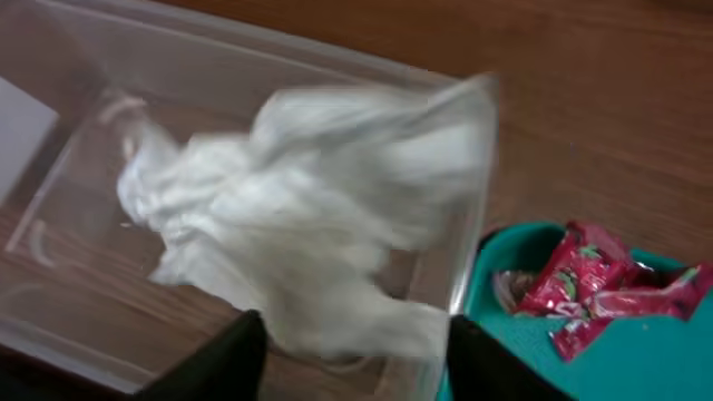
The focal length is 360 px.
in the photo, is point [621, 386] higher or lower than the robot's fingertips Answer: lower
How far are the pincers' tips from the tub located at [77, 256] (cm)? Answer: around 27.6 centimeters
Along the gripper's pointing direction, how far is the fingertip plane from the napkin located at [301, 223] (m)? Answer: around 0.138 meters
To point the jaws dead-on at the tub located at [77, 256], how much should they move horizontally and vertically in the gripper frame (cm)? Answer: left 21.2 centimeters and down 8.5 centimeters
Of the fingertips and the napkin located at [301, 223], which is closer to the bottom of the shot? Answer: the fingertips
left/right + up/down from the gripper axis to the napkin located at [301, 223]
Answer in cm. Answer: left 3.7 centimeters and down 4.6 centimeters
